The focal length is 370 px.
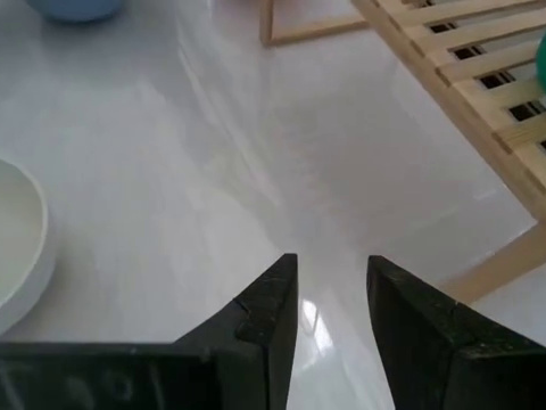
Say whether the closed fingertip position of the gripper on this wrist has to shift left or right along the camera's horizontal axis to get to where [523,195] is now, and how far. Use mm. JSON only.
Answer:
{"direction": "right", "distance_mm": 119}

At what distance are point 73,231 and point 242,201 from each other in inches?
6.05

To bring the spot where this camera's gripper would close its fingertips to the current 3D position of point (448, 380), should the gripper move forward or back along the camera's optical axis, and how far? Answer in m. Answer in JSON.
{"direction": "back", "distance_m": 0.053}

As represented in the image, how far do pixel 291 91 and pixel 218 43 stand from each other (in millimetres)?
128

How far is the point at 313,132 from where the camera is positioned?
1.383 feet

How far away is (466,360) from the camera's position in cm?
5.1

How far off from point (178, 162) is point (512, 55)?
0.303 meters

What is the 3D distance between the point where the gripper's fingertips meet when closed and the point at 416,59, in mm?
187

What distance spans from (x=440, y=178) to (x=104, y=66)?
417mm

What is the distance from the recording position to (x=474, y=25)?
0.819 ft

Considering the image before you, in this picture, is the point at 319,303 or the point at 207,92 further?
the point at 207,92

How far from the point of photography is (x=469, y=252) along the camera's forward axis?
346 mm

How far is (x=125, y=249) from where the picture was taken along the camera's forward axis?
0.333 metres

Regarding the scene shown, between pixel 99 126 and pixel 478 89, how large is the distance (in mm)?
365

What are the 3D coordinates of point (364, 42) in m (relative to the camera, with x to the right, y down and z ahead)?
(0.133, -0.235, 0.527)

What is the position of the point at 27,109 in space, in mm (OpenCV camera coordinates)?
(-264, -103, 414)

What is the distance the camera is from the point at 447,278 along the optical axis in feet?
1.083

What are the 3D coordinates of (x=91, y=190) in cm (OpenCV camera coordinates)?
(-17.3, -1.4, 36.4)

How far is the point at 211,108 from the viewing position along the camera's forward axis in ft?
1.415

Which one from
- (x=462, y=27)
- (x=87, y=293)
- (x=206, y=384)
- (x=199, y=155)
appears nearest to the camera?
(x=206, y=384)

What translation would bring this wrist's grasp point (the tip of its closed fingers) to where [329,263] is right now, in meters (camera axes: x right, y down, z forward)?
(0.034, 0.034, 0.226)

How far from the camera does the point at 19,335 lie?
291 millimetres

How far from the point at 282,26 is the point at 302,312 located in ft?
1.350

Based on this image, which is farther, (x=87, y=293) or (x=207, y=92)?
(x=207, y=92)

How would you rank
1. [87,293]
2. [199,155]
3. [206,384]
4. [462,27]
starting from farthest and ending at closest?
[199,155], [87,293], [462,27], [206,384]

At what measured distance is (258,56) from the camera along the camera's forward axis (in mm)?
490
